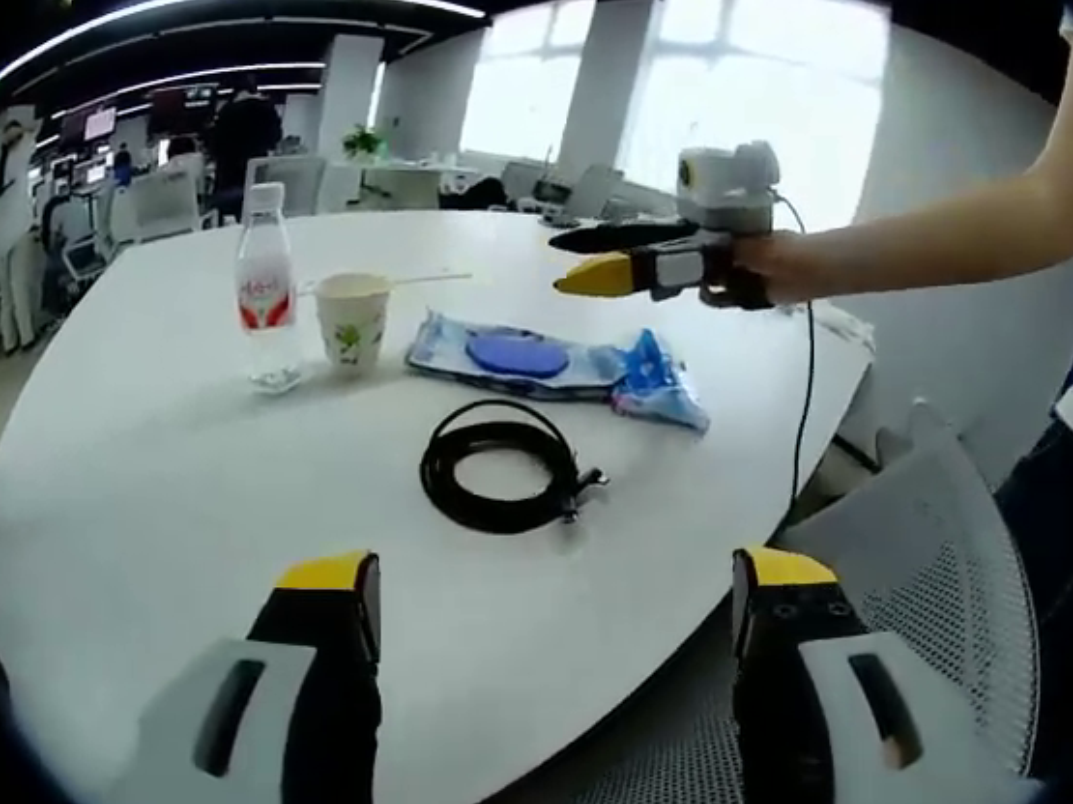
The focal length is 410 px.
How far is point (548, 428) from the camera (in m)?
0.32
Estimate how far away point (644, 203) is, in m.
2.60
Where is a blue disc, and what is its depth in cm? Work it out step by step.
Pixel: (507, 352)
Edges: (466, 349), (568, 361)
Span in the image = √((568 − 466)² + (361 − 349)²) = 103 px
Physical span ≈ 10.7 cm
Distance from the camera = focal length × physical span / span in the image = 410 × 10.7 / 103 = 42.6 cm
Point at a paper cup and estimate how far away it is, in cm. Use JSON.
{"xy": [352, 302], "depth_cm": 31.3}
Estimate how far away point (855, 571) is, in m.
0.19
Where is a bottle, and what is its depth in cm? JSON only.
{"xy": [265, 265], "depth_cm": 25.1}
